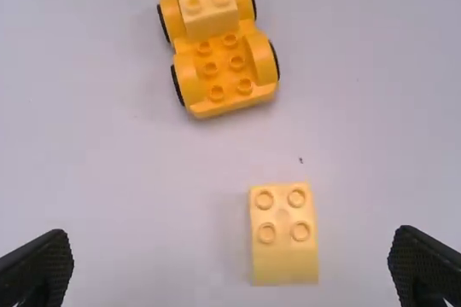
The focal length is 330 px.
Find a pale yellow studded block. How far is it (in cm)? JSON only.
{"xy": [284, 231], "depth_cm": 15.9}
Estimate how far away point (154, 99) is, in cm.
21.4
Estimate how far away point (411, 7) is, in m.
0.228
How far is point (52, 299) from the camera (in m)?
0.085
